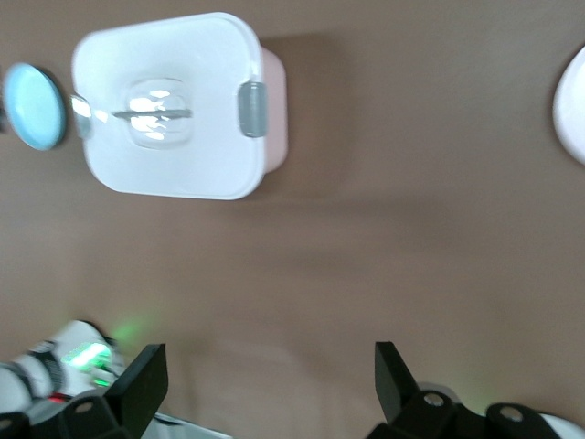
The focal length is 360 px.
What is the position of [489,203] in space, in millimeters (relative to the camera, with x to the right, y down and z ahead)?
(280, -25, 505)

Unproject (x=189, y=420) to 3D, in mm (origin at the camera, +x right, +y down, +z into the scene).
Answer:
(-271, 515, 906)

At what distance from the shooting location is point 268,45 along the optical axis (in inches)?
22.76

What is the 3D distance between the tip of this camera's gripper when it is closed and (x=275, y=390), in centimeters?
66.7

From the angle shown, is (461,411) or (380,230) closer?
(461,411)

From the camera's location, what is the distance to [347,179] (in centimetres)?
58.0

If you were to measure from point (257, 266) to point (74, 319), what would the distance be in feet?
2.183

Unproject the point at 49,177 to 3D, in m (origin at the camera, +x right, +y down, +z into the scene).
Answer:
(-0.624, -0.110, 0.893)

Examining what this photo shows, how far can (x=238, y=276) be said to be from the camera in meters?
0.722

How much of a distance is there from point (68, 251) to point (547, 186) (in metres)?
1.062

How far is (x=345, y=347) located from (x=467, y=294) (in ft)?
0.787

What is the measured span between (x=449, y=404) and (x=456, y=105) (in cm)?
48.1

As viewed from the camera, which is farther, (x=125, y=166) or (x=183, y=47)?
(x=125, y=166)

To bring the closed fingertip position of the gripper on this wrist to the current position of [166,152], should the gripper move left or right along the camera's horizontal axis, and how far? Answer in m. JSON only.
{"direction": "left", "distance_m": 0.178}

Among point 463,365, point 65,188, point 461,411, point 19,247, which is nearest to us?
point 461,411

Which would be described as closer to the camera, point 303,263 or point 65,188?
point 303,263

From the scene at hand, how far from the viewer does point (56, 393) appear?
84.0cm

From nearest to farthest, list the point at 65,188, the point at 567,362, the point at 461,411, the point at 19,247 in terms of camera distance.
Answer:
the point at 461,411
the point at 567,362
the point at 65,188
the point at 19,247

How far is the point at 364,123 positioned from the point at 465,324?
35.6 centimetres

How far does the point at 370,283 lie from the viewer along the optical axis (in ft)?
1.996

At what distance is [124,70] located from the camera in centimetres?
51.5

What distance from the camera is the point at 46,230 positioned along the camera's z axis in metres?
0.954

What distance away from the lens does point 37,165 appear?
0.901 m

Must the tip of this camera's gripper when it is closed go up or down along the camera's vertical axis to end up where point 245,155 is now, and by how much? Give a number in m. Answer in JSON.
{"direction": "up", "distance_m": 0.146}

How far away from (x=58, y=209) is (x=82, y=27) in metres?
0.448

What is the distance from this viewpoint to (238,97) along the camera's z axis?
44.9 cm

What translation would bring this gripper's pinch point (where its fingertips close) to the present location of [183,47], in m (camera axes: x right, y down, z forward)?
(-0.136, -0.290, 0.301)
